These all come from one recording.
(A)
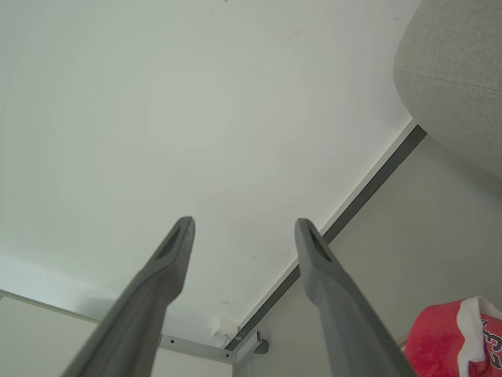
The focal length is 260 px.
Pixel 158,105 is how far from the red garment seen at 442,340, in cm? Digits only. 70.9
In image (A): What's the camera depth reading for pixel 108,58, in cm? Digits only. 58.8
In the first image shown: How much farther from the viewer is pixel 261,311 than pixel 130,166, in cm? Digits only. 31.2
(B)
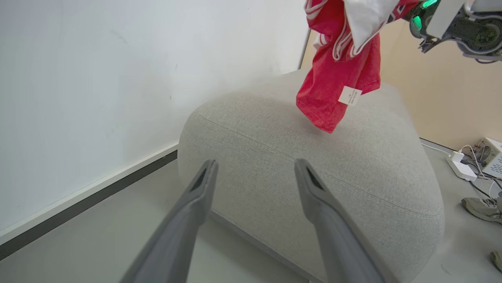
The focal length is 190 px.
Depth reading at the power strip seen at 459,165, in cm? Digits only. 107.6
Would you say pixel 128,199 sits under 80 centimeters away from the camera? Yes
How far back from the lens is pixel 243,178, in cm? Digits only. 37.9
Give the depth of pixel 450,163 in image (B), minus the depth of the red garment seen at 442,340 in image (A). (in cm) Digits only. 79.3
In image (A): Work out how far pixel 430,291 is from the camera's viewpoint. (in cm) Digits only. 50.8
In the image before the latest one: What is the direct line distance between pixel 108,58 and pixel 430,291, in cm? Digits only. 85.9
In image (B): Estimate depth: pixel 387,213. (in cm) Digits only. 29.6
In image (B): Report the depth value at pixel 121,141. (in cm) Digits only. 55.3
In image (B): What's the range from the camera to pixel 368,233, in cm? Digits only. 30.1
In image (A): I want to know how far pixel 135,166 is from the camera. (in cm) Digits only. 71.8
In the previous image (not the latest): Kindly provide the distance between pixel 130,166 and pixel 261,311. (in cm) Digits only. 75.3
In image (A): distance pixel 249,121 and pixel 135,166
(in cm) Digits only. 34.2
